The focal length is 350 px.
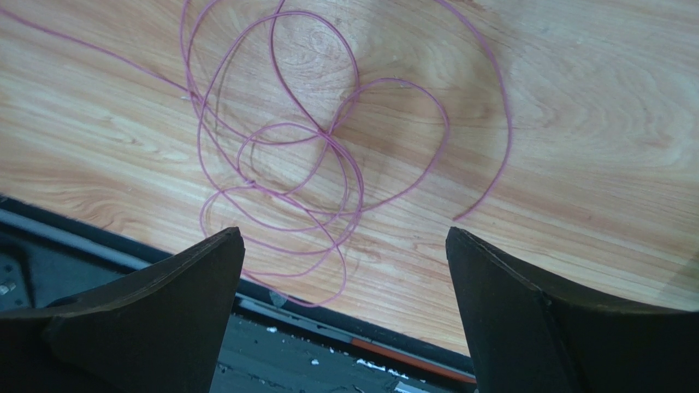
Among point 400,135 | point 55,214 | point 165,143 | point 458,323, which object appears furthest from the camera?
point 55,214

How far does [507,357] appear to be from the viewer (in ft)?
0.305

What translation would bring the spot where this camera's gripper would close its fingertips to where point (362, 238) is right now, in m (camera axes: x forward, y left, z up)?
(0.063, -0.011, -0.009)

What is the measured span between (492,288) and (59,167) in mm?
271

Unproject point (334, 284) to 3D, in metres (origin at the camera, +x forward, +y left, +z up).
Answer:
(0.235, 0.007, -0.059)

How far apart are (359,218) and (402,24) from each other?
0.104m

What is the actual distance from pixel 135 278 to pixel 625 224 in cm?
21.6

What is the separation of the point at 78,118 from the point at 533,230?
0.893ft

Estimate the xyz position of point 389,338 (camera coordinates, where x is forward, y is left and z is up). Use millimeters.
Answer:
(257, -32, -105)

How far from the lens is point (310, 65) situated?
0.170m

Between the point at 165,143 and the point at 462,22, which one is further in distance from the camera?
the point at 165,143

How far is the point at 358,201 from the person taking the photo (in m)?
0.201

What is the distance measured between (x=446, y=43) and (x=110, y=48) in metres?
0.173

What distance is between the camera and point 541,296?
76 mm

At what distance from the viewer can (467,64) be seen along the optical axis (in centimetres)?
15.7

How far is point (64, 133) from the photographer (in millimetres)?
218

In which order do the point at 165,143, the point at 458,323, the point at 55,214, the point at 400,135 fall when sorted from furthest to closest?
the point at 55,214 → the point at 458,323 → the point at 165,143 → the point at 400,135

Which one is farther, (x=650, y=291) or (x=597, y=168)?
(x=650, y=291)

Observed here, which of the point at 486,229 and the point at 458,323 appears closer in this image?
the point at 486,229

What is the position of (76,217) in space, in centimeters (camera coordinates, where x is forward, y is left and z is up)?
(25.2, 19.5, -1.6)

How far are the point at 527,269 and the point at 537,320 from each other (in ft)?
0.063

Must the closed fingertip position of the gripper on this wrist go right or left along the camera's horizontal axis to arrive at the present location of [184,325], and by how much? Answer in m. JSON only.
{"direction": "left", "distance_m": 0.044}

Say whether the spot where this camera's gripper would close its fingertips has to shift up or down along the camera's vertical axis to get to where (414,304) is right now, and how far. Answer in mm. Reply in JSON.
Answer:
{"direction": "down", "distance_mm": 54}

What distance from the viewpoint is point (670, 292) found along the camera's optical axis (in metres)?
0.191

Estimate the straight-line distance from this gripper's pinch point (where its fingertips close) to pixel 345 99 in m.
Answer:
0.069

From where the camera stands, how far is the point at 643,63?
144mm

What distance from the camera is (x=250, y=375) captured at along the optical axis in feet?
0.966
